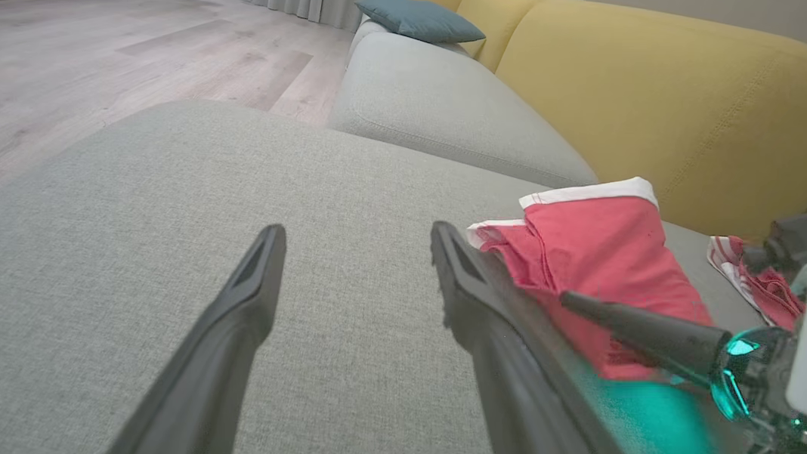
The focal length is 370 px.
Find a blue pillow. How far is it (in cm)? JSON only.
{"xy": [418, 19], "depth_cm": 161.5}
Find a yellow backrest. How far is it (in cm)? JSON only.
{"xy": [665, 88], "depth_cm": 69.1}
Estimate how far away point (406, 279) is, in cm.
27.3
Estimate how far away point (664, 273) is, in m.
0.271
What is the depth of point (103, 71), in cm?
134.2
